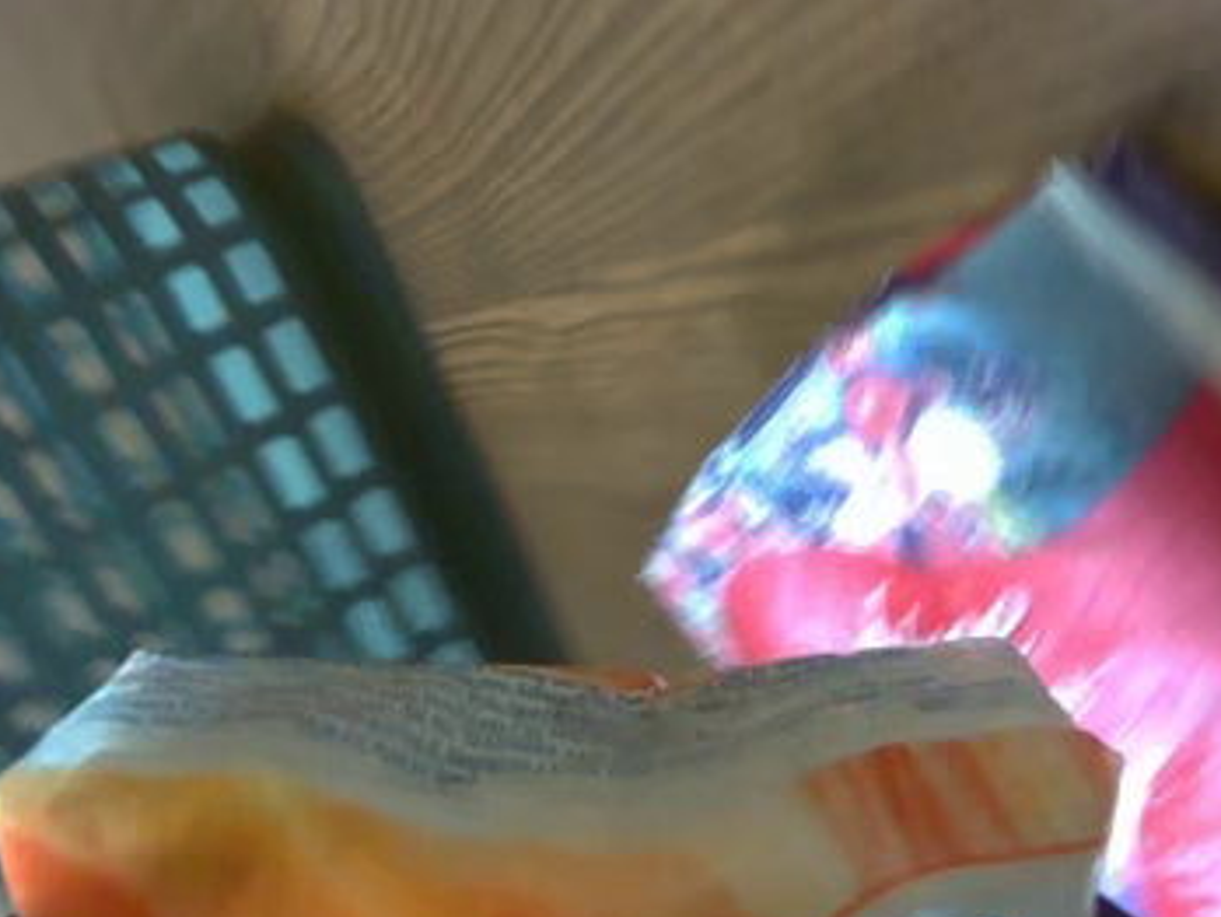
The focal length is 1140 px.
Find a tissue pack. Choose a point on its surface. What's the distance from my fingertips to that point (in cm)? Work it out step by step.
Where the fingertips would meet: at (571, 888), depth ~ 9.5 cm
Tissue pack: at (554, 862), depth ~ 6.6 cm
Forward = object depth - fingertip depth = 6.6 - 9.5 = -2.9 cm
Right of the fingertips ~ -0.1 cm
Down from the fingertips ~ -1.2 cm
Distance = sqrt(forward**2 + right**2 + down**2) = sqrt((-2.9)**2 + (-0.1)**2 + (-1.2)**2) = 3.1 cm
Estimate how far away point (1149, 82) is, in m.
0.167
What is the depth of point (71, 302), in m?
0.374
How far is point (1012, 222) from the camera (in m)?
0.158
